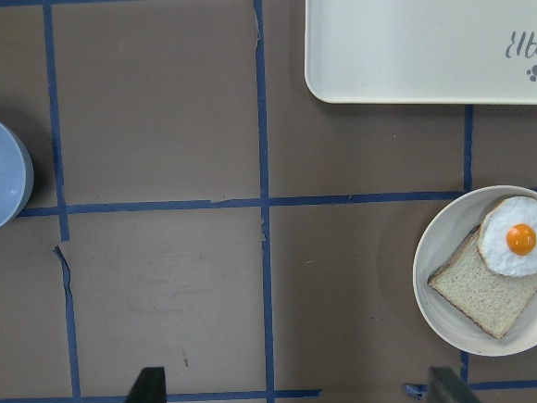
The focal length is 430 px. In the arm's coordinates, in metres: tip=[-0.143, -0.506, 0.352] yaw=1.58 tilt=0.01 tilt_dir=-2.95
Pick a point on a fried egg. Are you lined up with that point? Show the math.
Fried egg: at (515, 241)
Where the gripper would land: (271, 244)
Gap right in the image ~ 0.275 m
Gap up in the image ~ 0.004 m
Image right, in the arm's axes = (cos(yaw), sin(yaw)) = (cos(1.58), sin(1.58)) = (-0.009, 1.000)
Image up, in the arm's axes = (-sin(yaw), cos(yaw)) = (-1.000, -0.009)
Move = gap right * image right + gap up * image up = 0.275 * (-0.009, 1.000) + 0.004 * (-1.000, -0.009) = (-0.006, 0.275) m
New position = tip + move = (-0.143, -0.506) + (-0.006, 0.275) = (-0.149, -0.231) m
Length of the move = sqrt((-0.006)**2 + 0.275**2) = 0.275 m
Lined up (within 0.02 m)? 0.275 >= 0.02, so no
